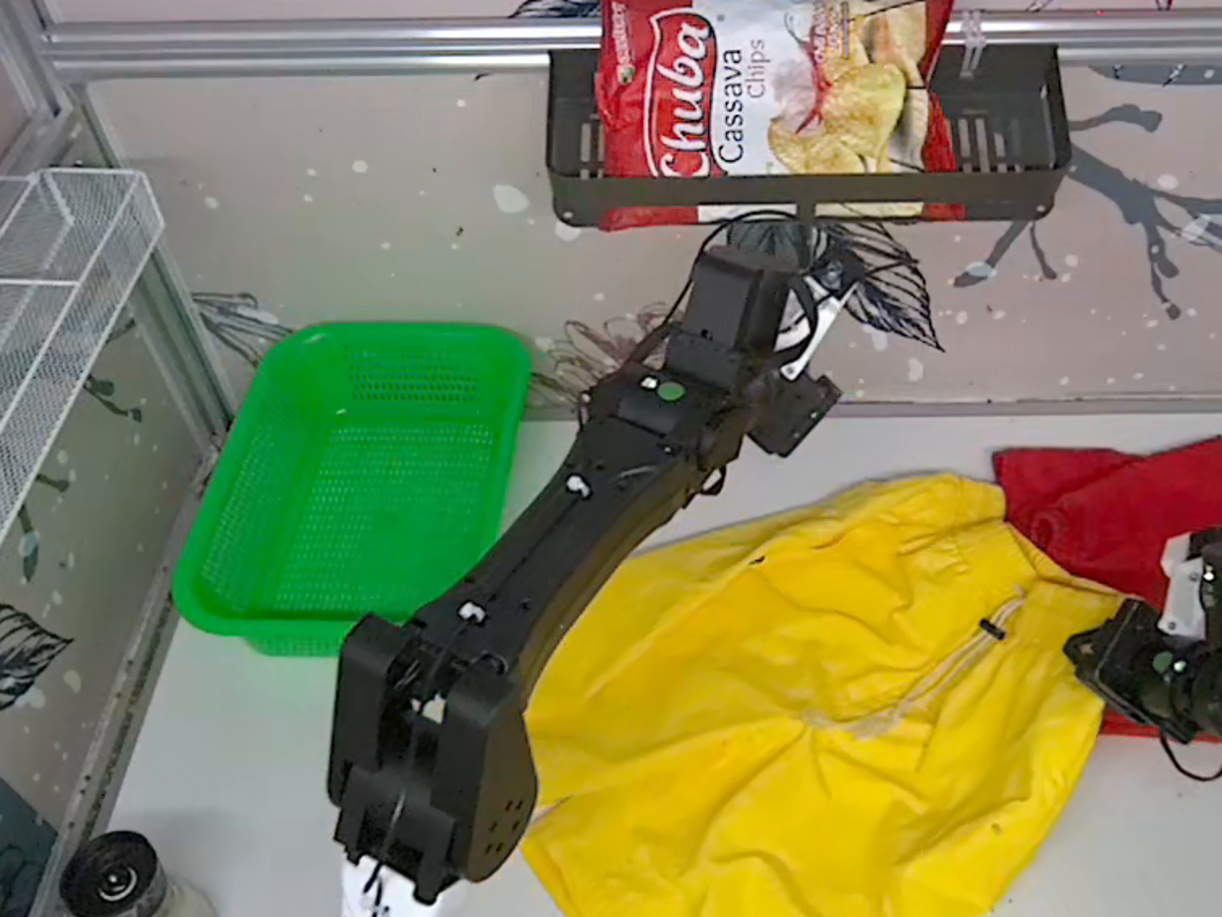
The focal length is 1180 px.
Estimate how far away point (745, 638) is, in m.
1.03
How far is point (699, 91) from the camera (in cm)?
89.2
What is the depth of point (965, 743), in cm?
95.2
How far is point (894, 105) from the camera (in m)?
0.89
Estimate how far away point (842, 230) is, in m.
1.12
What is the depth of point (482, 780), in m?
0.56
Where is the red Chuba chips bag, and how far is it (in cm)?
(718, 107), 89.2 cm
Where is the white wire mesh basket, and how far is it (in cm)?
(62, 249), 92.9 cm
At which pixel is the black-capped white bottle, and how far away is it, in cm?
(115, 878), 79.2 cm
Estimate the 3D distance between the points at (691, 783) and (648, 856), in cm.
6.7
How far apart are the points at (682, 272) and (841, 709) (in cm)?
45.4
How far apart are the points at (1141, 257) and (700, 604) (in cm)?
55.2
